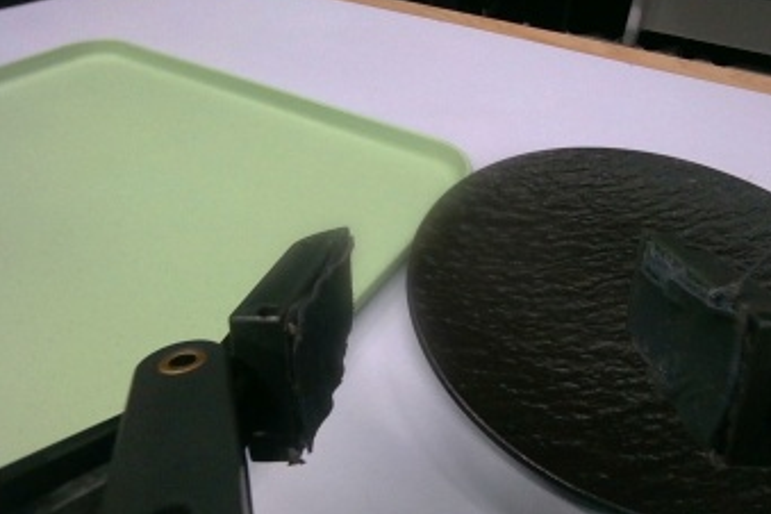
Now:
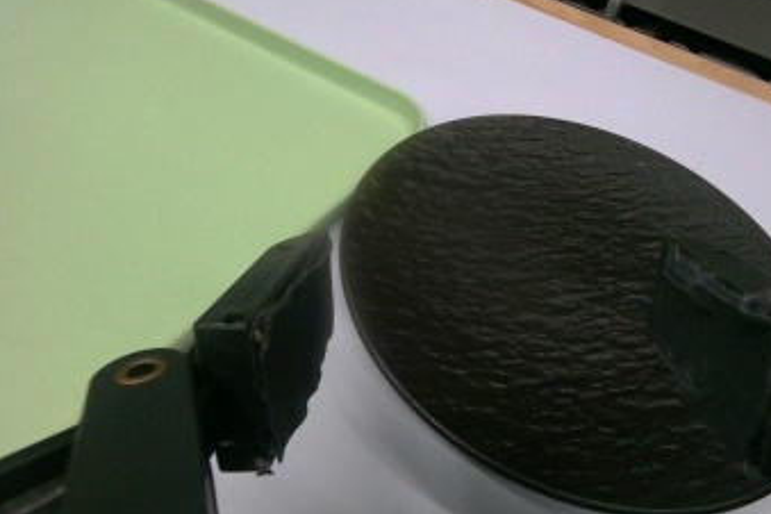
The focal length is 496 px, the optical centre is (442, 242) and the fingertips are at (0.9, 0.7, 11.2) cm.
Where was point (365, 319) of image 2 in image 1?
[441, 362]
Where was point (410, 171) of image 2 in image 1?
[464, 215]
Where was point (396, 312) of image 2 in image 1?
[470, 352]
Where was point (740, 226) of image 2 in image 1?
out of view
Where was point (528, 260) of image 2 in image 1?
[592, 288]
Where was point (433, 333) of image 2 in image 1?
[510, 370]
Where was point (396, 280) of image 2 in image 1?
[466, 322]
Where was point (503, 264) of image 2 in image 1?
[567, 295]
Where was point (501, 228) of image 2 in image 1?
[559, 260]
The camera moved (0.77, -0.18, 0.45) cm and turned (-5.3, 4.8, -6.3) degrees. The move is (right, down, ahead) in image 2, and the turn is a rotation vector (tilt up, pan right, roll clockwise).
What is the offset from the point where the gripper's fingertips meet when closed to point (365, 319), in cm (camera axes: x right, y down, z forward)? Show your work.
Match in image 1: (441, 362)
Lens distortion: small
With the camera's turn undone = (441, 362) rotated by (5.3, -4.8, 6.3) degrees = (389, 312)
Shift in x = 389 − 365 = 24 px
Pixels from centre = 389 − 442 = -53 px
Depth = (focal length × move right − pixels from centre × move ahead) ÷ shift = (496 × 0.77 − (-53) × 0.45) ÷ 24 = (381.92 − (-23.85)) ÷ 24 = 405.77 ÷ 24 = 16.9 cm
Right of the camera = (x − centre x) × depth ÷ focal length = (365 − 442) × 16.9 ÷ 496 = -2.6 cm
Down from the camera = (y − centre y) × depth ÷ focal length = (319 − 242) × 16.9 ÷ 496 = 2.6 cm
From the fingertips = (right, down, depth) − fingertips = (-2.6, 2.6, 16.9) − (0.9, 0.7, 11.2) = (-3.5, 1.9, 5.7) cm
Between the fingers? no
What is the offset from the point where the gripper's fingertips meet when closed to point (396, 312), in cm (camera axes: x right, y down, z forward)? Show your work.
Match in image 1: (470, 352)
Lens distortion: small
With the camera's turn undone = (470, 352) rotated by (5.3, -4.8, 6.3) degrees = (419, 305)
Shift in x = 419 − 396 = 23 px
Pixels from centre = 419 − 442 = -23 px
Depth = (focal length × move right − pixels from centre × move ahead) ÷ shift = (496 × 0.77 − (-23) × 0.45) ÷ 23 = (381.92 − (-10.35)) ÷ 23 = 392.27 ÷ 23 = 17.1 cm
Right of the camera = (x − centre x) × depth ÷ focal length = (396 − 442) × 17.1 ÷ 496 = -1.6 cm
Down from the camera = (y − centre y) × depth ÷ focal length = (312 − 242) × 17.1 ÷ 496 = 2.4 cm
From the fingertips = (right, down, depth) − fingertips = (-1.6, 2.4, 17.1) − (0.9, 0.7, 11.2) = (-2.5, 1.7, 5.9) cm
Between the fingers? no
